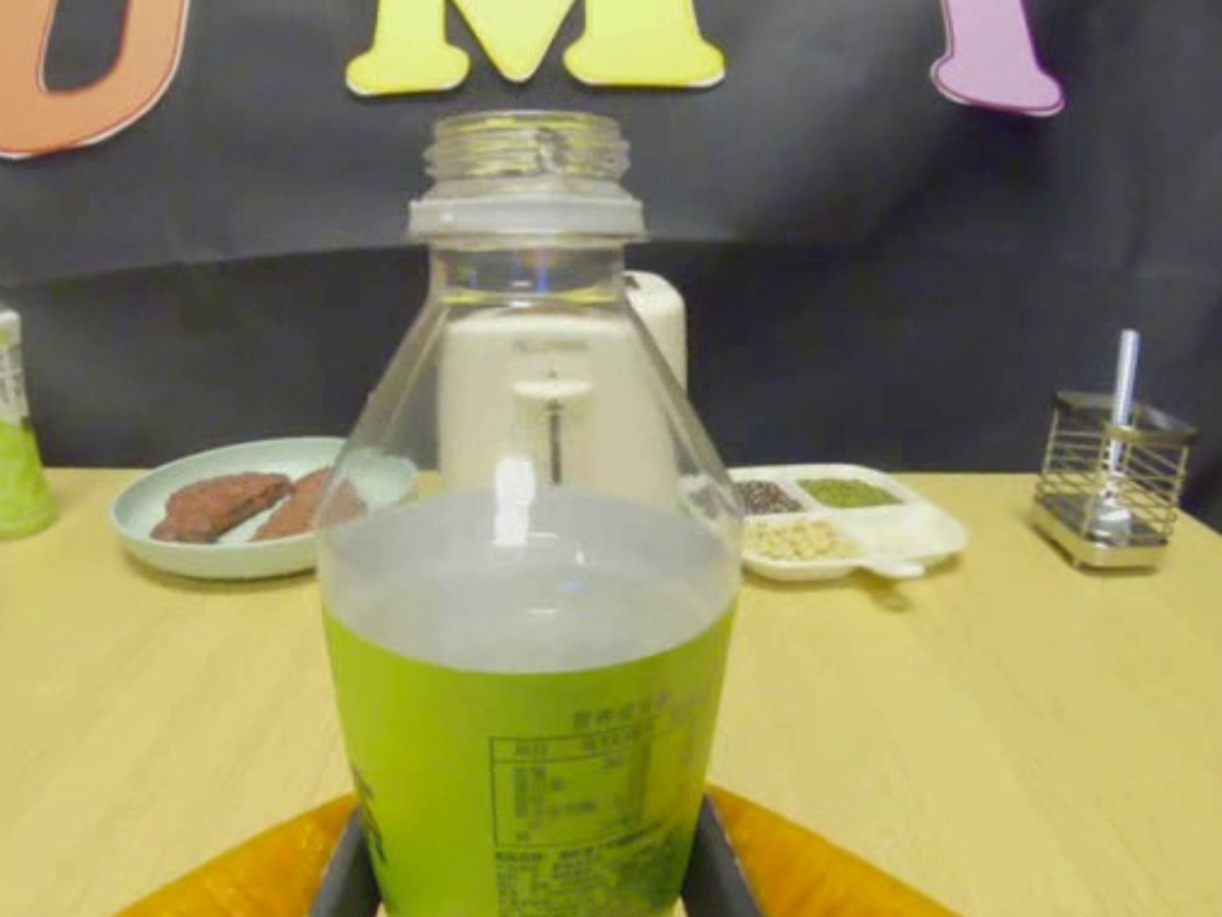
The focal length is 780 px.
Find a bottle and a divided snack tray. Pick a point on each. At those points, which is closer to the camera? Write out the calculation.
Bottle: pixel (531, 514), depth ≈ 9.4 cm
Divided snack tray: pixel (833, 521), depth ≈ 43.6 cm
Compare the depths: 9.4 < 43.6
Closer: bottle
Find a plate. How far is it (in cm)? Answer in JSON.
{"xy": [231, 557], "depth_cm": 40.5}
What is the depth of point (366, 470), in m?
0.102
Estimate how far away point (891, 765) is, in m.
0.252
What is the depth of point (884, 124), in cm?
58.5
